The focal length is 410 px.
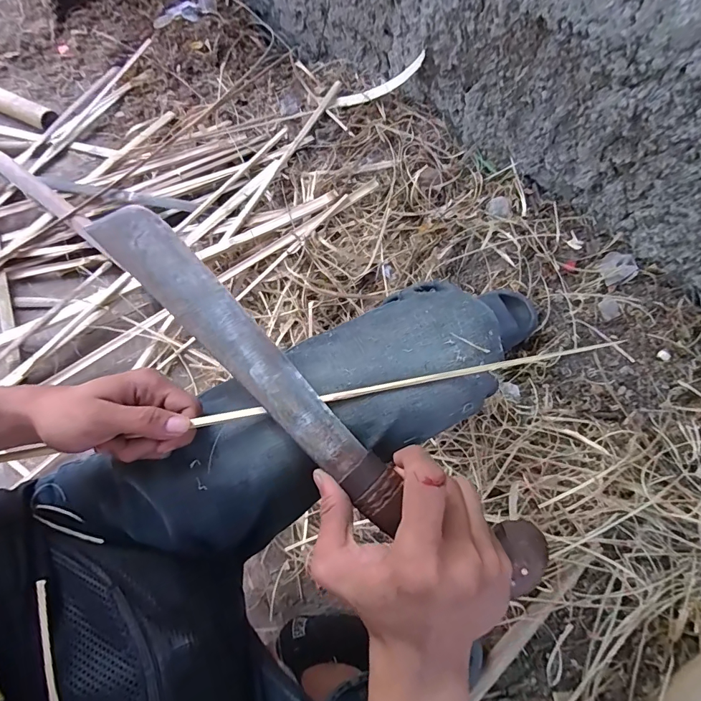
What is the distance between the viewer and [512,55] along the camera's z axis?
2.640ft

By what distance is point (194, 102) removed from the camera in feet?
3.751

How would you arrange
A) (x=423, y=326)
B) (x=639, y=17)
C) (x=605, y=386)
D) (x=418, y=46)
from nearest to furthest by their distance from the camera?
1. (x=423, y=326)
2. (x=639, y=17)
3. (x=605, y=386)
4. (x=418, y=46)

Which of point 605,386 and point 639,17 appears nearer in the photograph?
point 639,17

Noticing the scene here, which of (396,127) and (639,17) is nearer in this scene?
(639,17)

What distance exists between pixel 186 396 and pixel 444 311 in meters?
0.210

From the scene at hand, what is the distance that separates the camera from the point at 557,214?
88.6 centimetres

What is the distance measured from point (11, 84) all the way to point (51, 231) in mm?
694

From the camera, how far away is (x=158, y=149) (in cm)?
106.0

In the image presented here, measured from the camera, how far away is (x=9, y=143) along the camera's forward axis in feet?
3.629

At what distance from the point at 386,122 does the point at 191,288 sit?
2.973ft

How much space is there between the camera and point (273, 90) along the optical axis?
114.9cm

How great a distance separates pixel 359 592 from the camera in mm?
231

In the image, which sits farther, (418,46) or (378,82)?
(378,82)

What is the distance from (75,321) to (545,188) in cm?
106.7

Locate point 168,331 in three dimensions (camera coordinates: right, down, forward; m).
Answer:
(-0.382, -0.040, 0.854)

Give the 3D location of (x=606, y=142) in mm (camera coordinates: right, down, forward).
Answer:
(490, -398, 780)

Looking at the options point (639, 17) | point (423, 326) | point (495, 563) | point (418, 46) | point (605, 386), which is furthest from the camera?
point (418, 46)

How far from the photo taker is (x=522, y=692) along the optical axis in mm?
655

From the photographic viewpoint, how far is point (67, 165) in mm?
1105

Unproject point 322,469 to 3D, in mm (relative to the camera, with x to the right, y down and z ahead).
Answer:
(-19, 83, 284)

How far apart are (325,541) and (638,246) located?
3.023 feet

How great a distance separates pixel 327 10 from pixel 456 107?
463 millimetres
